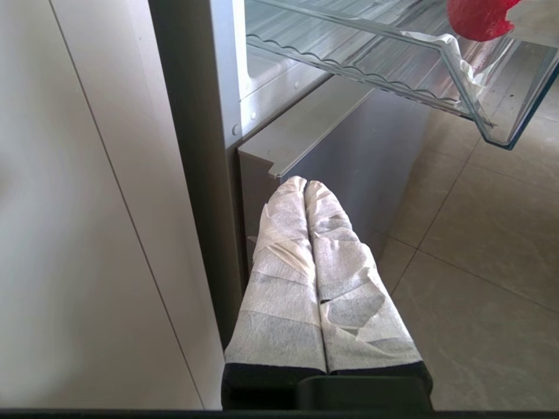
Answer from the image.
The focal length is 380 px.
From point (483, 224) to the fruit at (476, 18) it is 1141 millimetres.
The distance from the camera to the fruit at (476, 18) comes out to 401 millimetres.
The depth of point (79, 205) is 270 millimetres.
A straight line from point (470, 364) to point (476, 365) would be 16 millimetres long.
Point (167, 389) has a depth from the camera of 507 millimetres.
With point (163, 172) set to zero depth, point (483, 224) sits at 1086 millimetres.
Point (470, 364) has a depth from the camera of 1021 millimetres.
distance from point (79, 205) to point (163, 172) is roughly 65 millimetres
